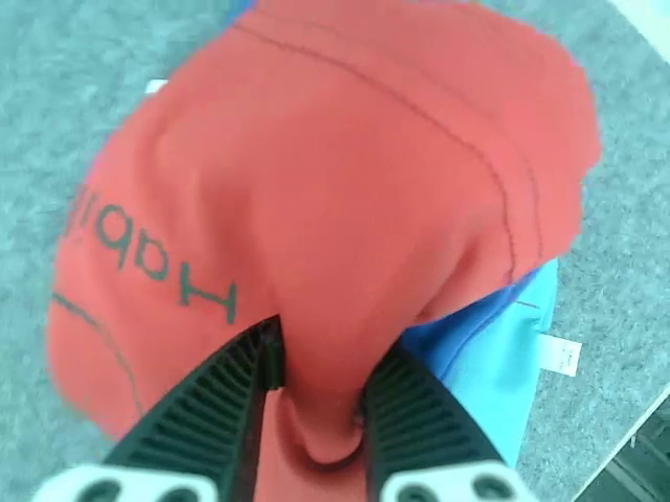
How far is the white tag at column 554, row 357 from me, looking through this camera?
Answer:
0.191 m.
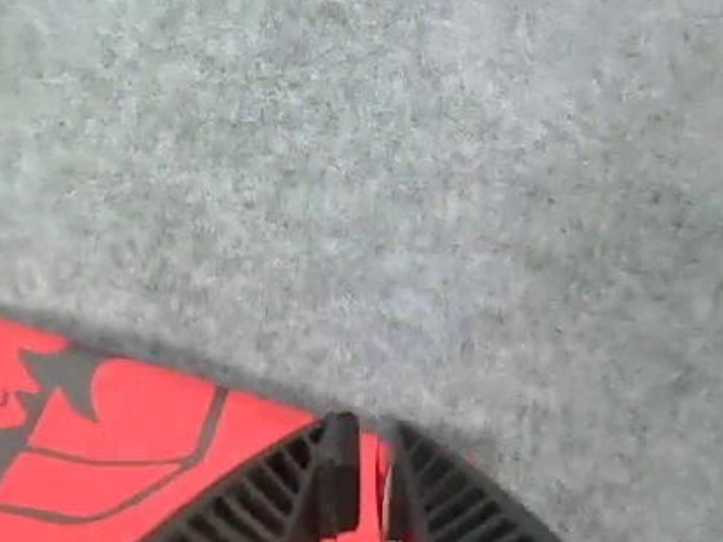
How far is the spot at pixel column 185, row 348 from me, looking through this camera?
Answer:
0.271 m.
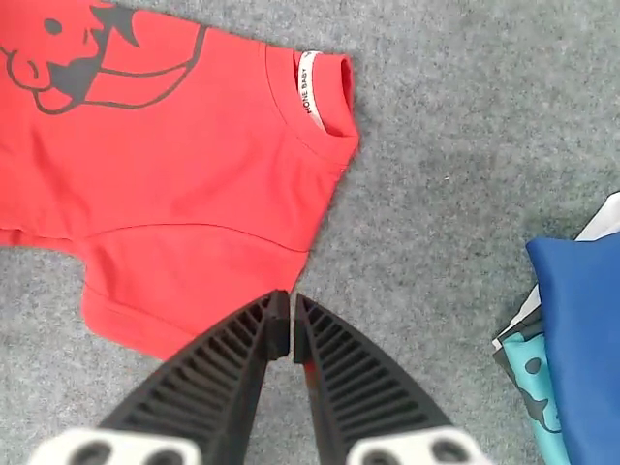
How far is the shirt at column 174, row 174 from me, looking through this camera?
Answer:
0.258 m.
